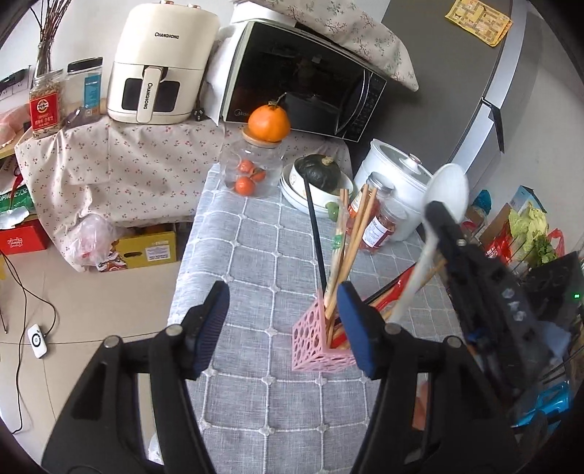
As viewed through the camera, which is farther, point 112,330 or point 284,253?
point 112,330

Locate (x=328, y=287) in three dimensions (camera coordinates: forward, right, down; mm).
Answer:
(213, 46, 57)

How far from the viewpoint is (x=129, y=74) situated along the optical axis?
298 millimetres

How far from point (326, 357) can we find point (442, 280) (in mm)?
485

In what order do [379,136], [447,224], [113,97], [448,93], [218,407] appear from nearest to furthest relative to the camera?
[447,224]
[218,407]
[113,97]
[448,93]
[379,136]

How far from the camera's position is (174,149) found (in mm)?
470

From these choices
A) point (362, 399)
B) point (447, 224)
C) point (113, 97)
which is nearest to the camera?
point (447, 224)

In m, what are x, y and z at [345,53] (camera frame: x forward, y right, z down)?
(0.414, 0.157, -0.438)

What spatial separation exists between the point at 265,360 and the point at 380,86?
0.73 meters

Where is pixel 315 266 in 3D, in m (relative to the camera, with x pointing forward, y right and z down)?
(0.394, 0.060, 0.066)

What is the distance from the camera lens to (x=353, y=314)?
3.53 inches

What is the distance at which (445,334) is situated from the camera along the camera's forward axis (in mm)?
356

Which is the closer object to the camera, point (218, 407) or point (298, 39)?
point (218, 407)

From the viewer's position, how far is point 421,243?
1.901 feet

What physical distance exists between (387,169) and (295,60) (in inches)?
12.54

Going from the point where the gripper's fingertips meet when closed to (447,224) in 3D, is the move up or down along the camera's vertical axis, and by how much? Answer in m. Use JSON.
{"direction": "up", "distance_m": 0.038}

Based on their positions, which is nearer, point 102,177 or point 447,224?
point 447,224

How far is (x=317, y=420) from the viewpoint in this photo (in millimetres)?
200

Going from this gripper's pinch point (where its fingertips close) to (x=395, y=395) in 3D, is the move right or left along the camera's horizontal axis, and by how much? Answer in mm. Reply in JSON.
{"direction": "right", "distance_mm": 33}

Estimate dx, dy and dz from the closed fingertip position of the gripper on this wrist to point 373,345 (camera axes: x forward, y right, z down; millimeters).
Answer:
(-61, 34, 8)

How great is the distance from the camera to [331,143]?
2.254 ft

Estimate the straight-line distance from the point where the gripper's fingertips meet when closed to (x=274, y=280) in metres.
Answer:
0.22

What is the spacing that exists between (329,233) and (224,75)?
0.42 m

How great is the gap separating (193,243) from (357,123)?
572 millimetres

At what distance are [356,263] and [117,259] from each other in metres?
0.62

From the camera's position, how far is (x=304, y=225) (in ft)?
1.53

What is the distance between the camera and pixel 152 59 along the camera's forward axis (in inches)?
11.64
